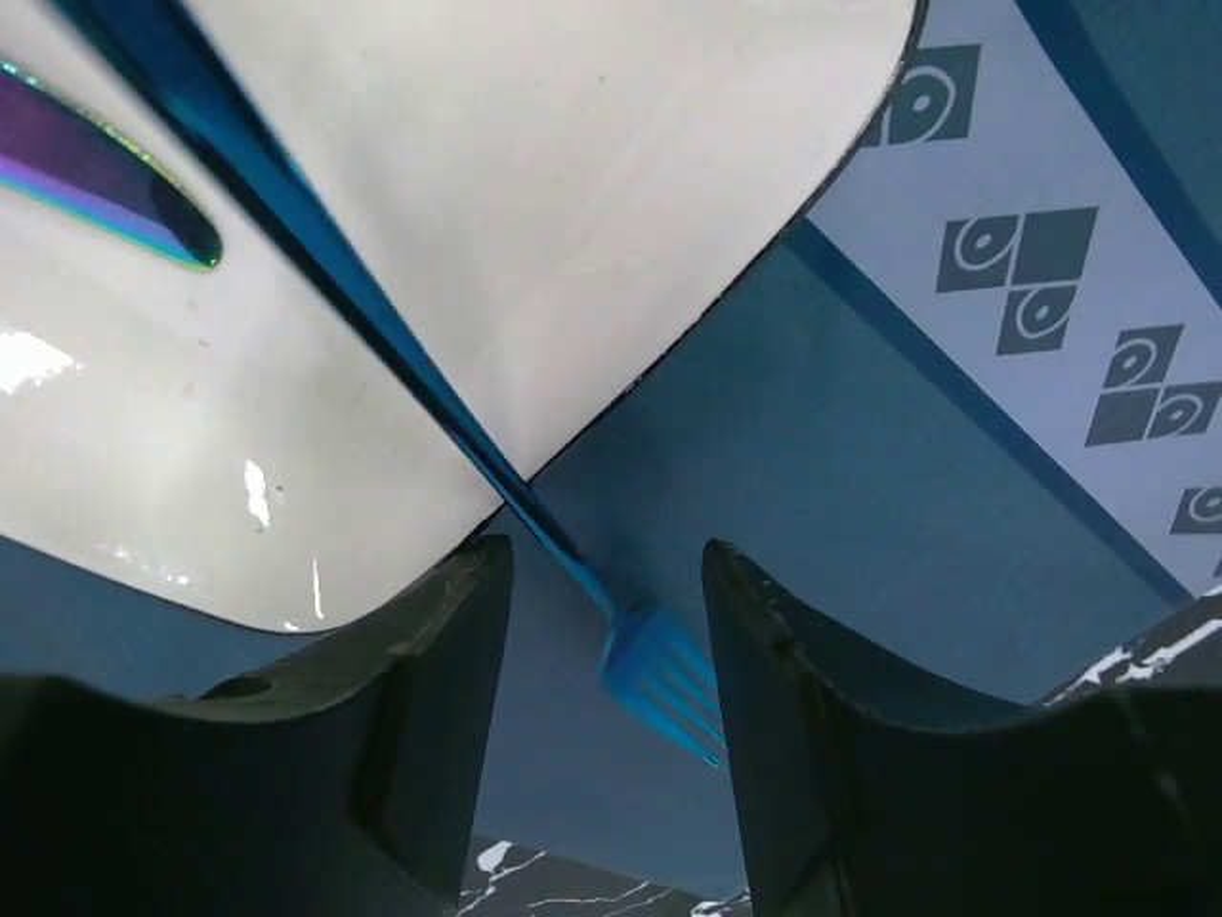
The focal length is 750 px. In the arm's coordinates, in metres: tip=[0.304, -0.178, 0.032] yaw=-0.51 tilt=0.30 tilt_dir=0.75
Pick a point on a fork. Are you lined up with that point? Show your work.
Fork: pixel (655, 669)
Where the gripper would land: (596, 500)
Gap right in the picture ≈ 0.016 m
Gap up in the picture ≈ -0.053 m
Picture right, in the arm's axes = (cos(yaw), sin(yaw)) = (cos(-0.51), sin(-0.51)) = (0.873, -0.488)
Picture up, in the arm's axes = (-sin(yaw), cos(yaw)) = (0.488, 0.873)
Move = gap right * picture right + gap up * picture up = 0.016 * (0.873, -0.488) + (-0.053) * (0.488, 0.873) = (-0.012, -0.054) m
Goal = tip + move = (0.304, -0.178) + (-0.012, -0.054) = (0.292, -0.232) m
Length of the move = sqrt((-0.012)^2 + (-0.054)^2) = 0.055 m
Lined up (within 0.02 m)? 0.055 >= 0.02, so no
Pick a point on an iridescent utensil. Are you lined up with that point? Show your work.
Iridescent utensil: pixel (65, 157)
Where the gripper would land: (596, 500)
Gap right in the picture ≈ -0.078 m
Gap up in the picture ≈ 0.076 m
Picture right, in the arm's axes = (cos(yaw), sin(yaw)) = (cos(-0.51), sin(-0.51)) = (0.873, -0.488)
Picture up, in the arm's axes = (-sin(yaw), cos(yaw)) = (0.488, 0.873)
Move = gap right * picture right + gap up * picture up = -0.078 * (0.873, -0.488) + 0.076 * (0.488, 0.873) = (-0.031, 0.104) m
Goal = tip + move = (0.304, -0.178) + (-0.031, 0.104) = (0.273, -0.074) m
Length of the move = sqrt((-0.031)^2 + 0.104^2) = 0.109 m
Lined up (within 0.02 m)? 0.109 >= 0.02, so no
